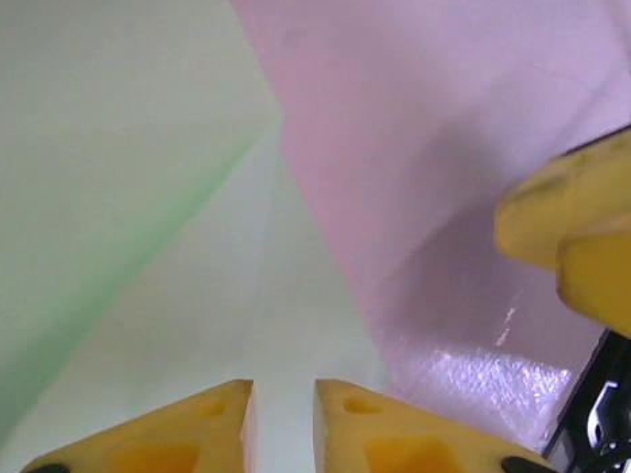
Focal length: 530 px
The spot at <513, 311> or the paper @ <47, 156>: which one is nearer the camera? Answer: The paper @ <47, 156>
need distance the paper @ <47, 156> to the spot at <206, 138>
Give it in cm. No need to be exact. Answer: 4 cm
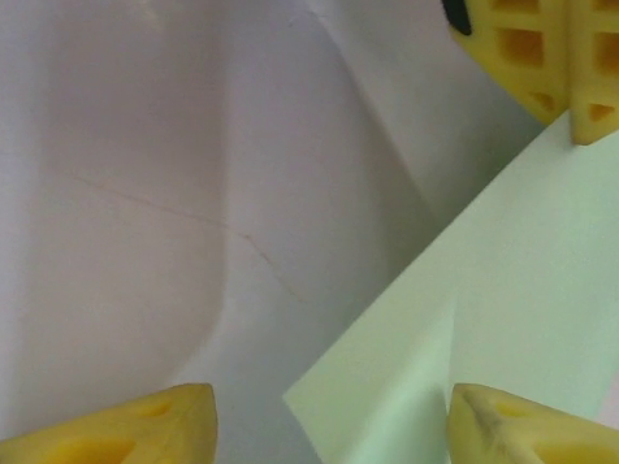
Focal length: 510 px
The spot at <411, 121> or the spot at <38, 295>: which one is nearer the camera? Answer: The spot at <38, 295>
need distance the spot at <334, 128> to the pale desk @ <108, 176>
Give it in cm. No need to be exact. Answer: 6 cm
